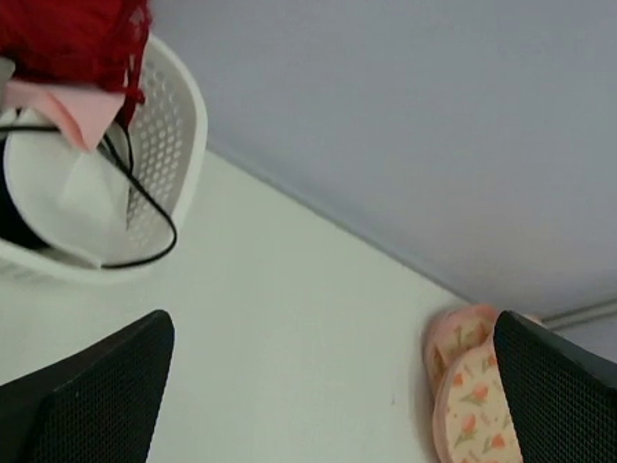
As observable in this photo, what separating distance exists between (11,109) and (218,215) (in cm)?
23.3

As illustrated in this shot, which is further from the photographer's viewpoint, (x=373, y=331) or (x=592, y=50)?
(x=373, y=331)

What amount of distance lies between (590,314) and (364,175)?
20.15 inches

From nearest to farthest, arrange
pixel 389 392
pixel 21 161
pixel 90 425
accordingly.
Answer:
pixel 90 425
pixel 21 161
pixel 389 392

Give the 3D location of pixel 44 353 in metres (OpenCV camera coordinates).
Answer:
(-0.192, 0.089, 0.401)

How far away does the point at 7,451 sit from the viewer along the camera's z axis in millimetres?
78

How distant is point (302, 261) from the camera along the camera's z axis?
62.5 centimetres

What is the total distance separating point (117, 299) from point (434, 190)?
1.241 ft

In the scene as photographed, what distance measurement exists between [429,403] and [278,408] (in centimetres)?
25.3

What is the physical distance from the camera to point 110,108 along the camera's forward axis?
0.41 m

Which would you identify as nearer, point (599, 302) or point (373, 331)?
point (373, 331)

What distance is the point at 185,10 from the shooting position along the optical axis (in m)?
0.47

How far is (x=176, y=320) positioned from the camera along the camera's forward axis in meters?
0.48

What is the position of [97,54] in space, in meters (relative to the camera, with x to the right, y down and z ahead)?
(-0.155, -0.130, 0.415)

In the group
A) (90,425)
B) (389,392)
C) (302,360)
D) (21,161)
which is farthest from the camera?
(389,392)

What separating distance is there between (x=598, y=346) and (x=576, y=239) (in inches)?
10.63

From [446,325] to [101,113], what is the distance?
20.57 inches

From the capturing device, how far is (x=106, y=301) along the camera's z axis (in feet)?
1.47

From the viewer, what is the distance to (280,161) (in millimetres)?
623

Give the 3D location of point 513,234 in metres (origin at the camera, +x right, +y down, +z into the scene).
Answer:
(0.275, 0.005, 0.710)

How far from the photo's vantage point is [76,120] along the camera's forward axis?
0.38 m

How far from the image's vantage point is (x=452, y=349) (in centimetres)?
70.2
